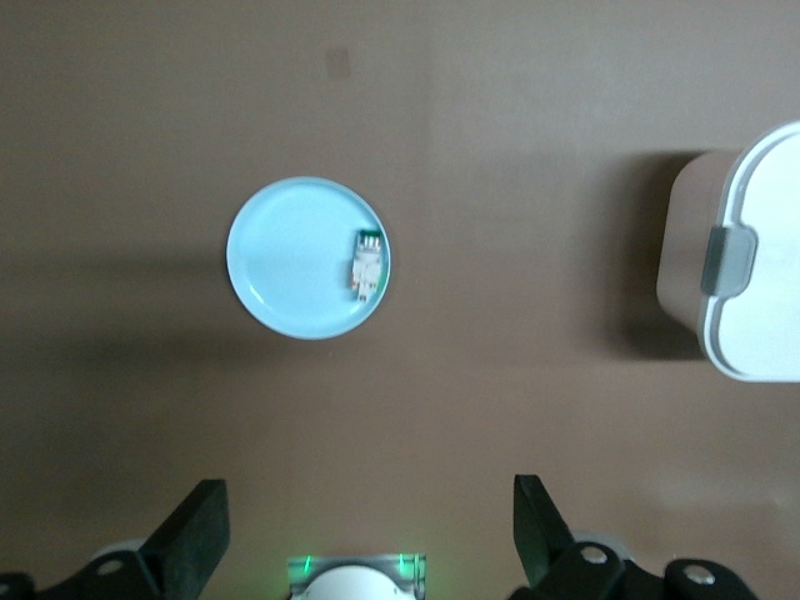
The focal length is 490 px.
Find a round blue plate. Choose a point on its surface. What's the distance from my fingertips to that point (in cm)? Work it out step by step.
Where the fingertips would meet: at (373, 488), depth ~ 16.4 cm
Round blue plate: at (288, 270), depth ~ 56.6 cm
Forward = object depth - fingertip depth = 56.6 - 16.4 = 40.2 cm
Right of the fingertips ~ -12.5 cm
Down from the fingertips ~ -10.3 cm
Distance = sqrt(forward**2 + right**2 + down**2) = sqrt(40.2**2 + (-12.5)**2 + (-10.3)**2) = 43.3 cm
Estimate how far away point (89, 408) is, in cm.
60.5
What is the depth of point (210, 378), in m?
0.601
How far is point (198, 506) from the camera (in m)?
0.130
